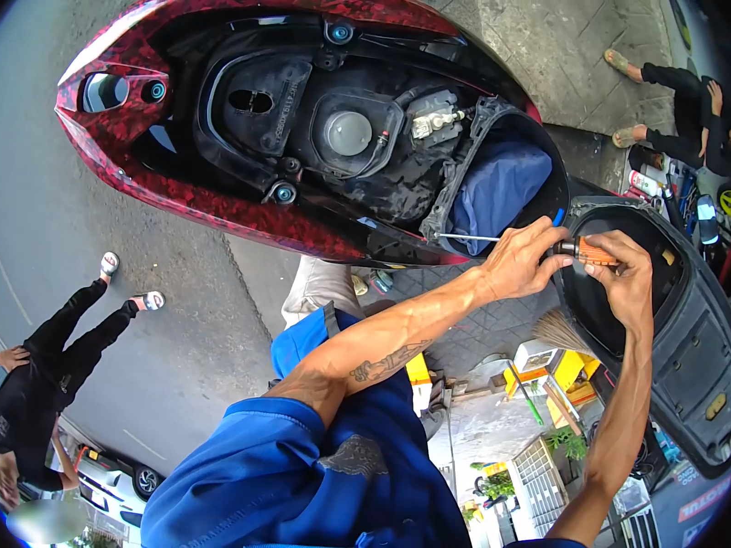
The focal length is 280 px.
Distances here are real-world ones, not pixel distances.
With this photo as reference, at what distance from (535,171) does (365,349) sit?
50.3 cm

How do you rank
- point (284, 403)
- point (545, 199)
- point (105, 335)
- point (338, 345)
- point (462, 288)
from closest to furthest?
point (284, 403) → point (338, 345) → point (462, 288) → point (545, 199) → point (105, 335)

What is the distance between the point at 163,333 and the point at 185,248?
76.8cm

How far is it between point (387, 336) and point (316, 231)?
0.154 meters

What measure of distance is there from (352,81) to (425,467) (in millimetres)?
458

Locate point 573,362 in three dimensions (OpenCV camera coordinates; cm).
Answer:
(149.4, 64.9, 154.2)

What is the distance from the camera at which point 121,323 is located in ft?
3.845

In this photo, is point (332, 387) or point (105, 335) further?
point (105, 335)

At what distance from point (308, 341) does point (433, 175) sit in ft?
1.107

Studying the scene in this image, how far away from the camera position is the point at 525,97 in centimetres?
34.7

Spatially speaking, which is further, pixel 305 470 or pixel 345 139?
pixel 345 139

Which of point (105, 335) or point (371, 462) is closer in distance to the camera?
point (371, 462)

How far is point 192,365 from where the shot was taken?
1.784 metres

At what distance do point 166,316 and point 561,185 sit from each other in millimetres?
2083

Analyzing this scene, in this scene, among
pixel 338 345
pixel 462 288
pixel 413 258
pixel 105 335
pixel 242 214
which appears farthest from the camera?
pixel 105 335

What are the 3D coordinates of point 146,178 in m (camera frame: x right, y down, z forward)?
(-0.215, -0.092, 0.203)

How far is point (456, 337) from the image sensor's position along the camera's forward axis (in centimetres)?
170.2

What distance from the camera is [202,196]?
24.9 centimetres

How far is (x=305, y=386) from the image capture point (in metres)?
0.262

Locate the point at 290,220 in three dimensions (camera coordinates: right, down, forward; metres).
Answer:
(-0.088, -0.062, 0.320)

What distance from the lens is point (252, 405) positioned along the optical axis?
0.789 ft

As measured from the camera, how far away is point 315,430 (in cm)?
22.4

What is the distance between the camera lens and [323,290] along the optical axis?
0.565m
